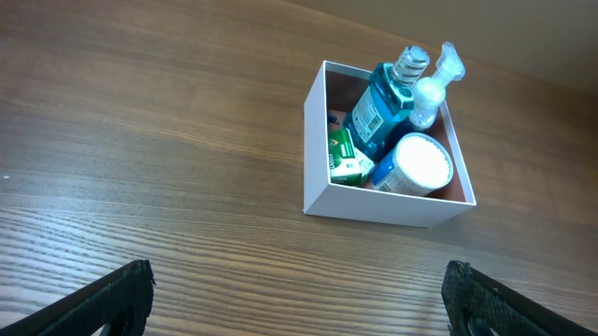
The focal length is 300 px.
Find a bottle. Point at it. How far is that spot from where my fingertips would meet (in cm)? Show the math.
Where the fingertips would meet: at (296, 275), depth ≈ 9.5 cm
Bottle: at (383, 108), depth ≈ 37.5 cm
Forward = object depth − fingertip depth = 37.5 − 9.5 = 28.0 cm
Right of the fingertips ≈ 10.5 cm
Down from the fingertips ≈ -10.8 cm
Distance = √(forward² + right² + down²) = √(28.0² + 10.5² + (-10.8)²) = 31.8 cm
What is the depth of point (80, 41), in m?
0.43
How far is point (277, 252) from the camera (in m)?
0.36
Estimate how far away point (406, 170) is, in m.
0.37
